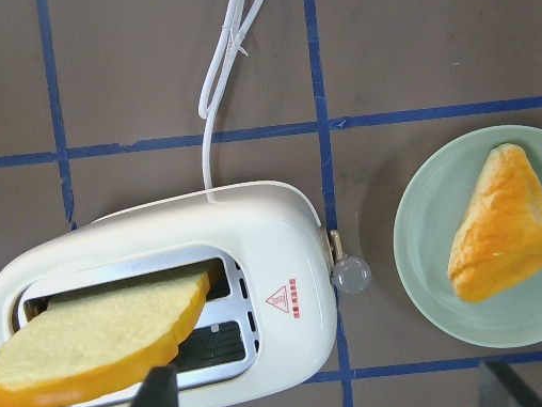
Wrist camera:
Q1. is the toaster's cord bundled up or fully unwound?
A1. bundled with a tie

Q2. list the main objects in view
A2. toaster, bread slice, plate, pastry, power cord

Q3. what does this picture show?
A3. A white toaster with a slice of bread sticking out of its slot sits next to a pale green plate holding a golden pastry, on a brown surface marked with blue lines.

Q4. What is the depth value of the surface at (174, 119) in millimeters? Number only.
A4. 458

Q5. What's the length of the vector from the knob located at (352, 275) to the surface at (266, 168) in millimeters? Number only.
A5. 170

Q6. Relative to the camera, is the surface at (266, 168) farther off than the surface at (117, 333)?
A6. Yes.

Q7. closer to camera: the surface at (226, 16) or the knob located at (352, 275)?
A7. knob located at (352, 275)

